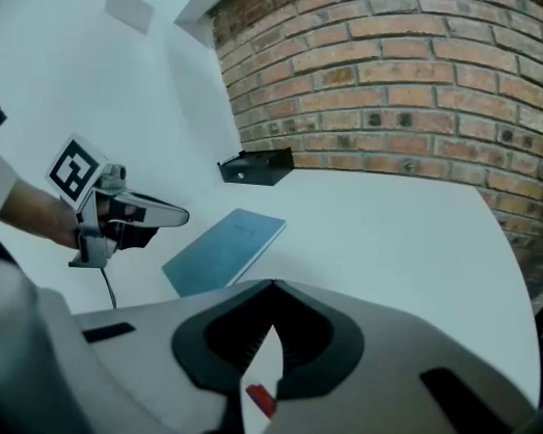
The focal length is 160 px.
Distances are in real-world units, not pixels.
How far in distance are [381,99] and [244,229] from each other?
1.469 feet

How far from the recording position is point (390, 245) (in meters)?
0.199

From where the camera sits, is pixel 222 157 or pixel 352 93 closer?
pixel 352 93

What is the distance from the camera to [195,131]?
1.573ft

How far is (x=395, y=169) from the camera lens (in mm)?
352

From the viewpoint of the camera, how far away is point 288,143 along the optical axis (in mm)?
506

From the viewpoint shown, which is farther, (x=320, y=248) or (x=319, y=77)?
(x=319, y=77)

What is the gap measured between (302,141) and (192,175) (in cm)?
39.6

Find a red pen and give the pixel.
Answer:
(260, 400)

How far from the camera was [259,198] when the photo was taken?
0.420 metres

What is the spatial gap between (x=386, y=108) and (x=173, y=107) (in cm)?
63.2

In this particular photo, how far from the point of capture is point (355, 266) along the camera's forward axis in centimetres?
19.4

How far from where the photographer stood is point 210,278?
0.222 meters

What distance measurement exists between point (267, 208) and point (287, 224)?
0.086m

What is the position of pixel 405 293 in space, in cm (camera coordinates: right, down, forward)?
(15.6, 9.3, 14.2)

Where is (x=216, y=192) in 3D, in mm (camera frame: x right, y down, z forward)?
(-193, -84, 533)

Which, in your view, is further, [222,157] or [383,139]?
[222,157]

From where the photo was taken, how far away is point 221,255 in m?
0.258
